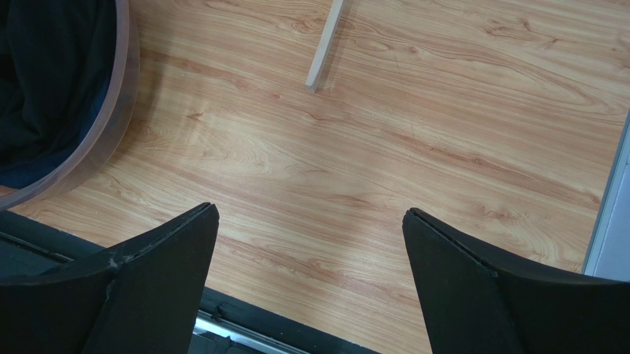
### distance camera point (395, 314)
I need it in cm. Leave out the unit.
38.0

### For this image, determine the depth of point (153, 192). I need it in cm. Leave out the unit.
41.8

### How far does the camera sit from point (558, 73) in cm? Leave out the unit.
38.5

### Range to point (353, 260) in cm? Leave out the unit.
38.9

